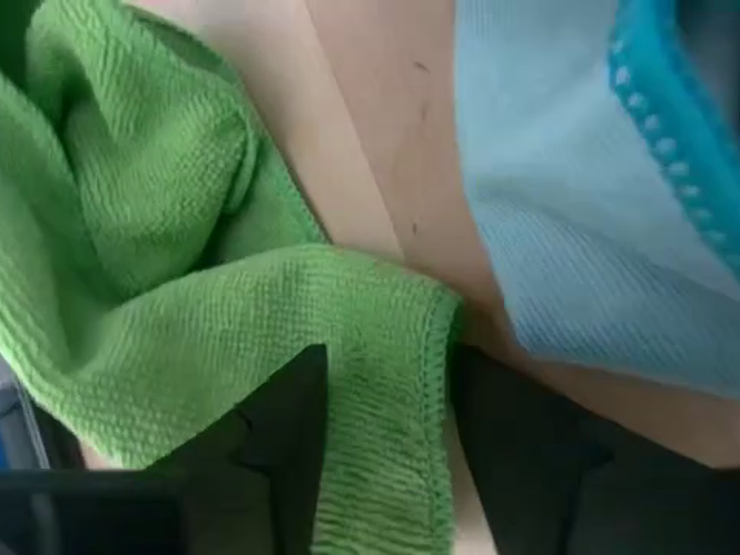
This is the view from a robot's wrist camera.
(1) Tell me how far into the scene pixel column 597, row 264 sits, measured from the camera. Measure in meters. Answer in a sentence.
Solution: The distance between the lens and pixel column 597, row 264 is 0.069 m.
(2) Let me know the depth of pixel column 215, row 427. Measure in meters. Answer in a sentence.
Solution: In camera coordinates, pixel column 215, row 427 has a depth of 0.067 m.
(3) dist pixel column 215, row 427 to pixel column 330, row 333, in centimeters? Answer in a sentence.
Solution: The estimated distance from pixel column 330, row 333 to pixel column 215, row 427 is 4.1 cm.
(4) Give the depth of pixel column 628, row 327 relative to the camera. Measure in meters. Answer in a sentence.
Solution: Pixel column 628, row 327 has a depth from the camera of 0.069 m.
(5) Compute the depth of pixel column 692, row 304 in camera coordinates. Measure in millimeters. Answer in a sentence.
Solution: Pixel column 692, row 304 appears at a camera distance of 62 mm.
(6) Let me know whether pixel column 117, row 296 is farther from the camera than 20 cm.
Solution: No
